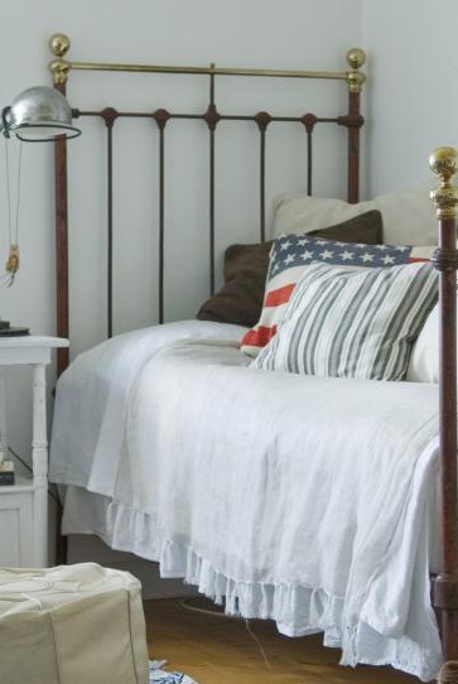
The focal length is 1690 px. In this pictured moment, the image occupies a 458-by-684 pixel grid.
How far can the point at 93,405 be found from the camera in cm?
412

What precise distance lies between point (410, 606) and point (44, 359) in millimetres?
1522

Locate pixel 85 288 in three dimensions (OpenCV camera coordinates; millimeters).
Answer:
(-376, -141, 4463)

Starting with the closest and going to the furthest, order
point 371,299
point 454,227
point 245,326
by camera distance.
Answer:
1. point 454,227
2. point 371,299
3. point 245,326

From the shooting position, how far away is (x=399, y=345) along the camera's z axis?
347 centimetres

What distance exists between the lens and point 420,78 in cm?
449

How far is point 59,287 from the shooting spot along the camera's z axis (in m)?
4.40

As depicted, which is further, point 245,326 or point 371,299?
point 245,326

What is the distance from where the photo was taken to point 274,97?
4.65 m

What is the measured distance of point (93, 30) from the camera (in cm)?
442

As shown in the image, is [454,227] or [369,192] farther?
[369,192]

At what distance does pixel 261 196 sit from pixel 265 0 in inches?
20.9

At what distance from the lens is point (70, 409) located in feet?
13.9

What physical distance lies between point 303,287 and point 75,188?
85cm

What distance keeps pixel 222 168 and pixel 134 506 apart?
1142 millimetres

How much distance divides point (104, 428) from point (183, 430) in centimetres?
44

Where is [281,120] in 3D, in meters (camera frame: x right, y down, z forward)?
(0.15, -0.61, 4.64)

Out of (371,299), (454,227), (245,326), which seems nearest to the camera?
(454,227)

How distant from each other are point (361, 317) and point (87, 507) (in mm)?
976

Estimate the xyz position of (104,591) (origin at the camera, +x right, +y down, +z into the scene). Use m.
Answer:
(-0.22, 0.43, 2.96)

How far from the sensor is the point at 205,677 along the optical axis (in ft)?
11.7

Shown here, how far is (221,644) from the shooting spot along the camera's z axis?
389 cm

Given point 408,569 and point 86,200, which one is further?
point 86,200
